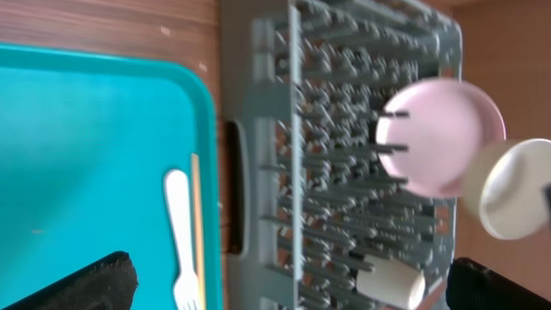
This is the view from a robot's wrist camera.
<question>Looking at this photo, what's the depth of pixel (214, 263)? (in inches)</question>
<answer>13.9in or so.</answer>
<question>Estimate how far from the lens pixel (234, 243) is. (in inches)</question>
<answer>Its depth is about 15.3in.</answer>
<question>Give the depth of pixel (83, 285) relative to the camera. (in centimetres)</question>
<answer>Close to 7.5cm.</answer>
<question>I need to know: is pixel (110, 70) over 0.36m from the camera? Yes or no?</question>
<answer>no</answer>
